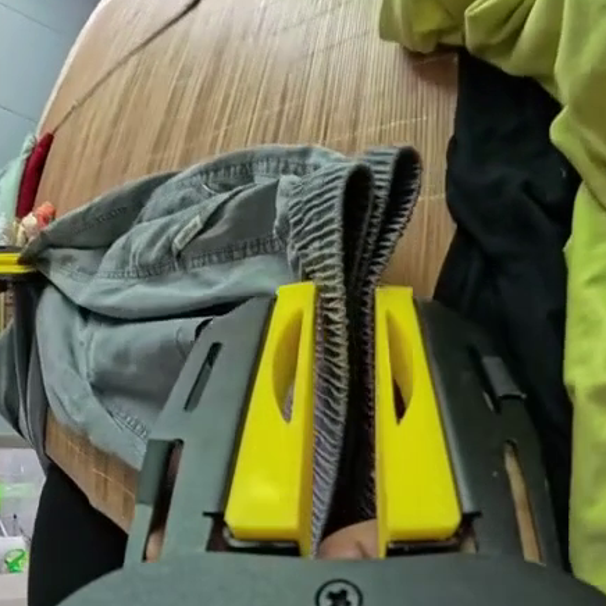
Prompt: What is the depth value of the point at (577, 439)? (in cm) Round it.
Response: 11 cm

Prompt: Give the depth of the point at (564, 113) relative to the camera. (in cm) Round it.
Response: 13 cm

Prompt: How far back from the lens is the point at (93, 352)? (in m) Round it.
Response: 0.37 m

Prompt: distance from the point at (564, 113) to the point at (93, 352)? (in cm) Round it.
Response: 43 cm

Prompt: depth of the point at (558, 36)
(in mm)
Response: 127 mm

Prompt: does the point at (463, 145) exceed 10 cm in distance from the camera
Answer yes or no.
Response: yes

